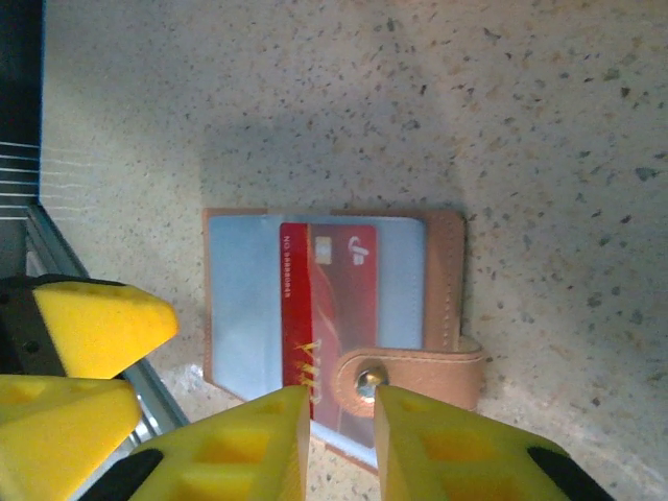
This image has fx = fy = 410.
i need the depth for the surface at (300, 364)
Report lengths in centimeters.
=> 18.0 centimeters
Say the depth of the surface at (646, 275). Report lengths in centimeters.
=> 10.1 centimeters
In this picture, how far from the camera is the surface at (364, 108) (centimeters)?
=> 15.8 centimeters
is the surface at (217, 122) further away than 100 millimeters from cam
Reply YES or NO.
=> YES
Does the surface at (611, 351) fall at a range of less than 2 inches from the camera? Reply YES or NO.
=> NO
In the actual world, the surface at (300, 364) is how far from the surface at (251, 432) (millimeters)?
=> 111 millimeters
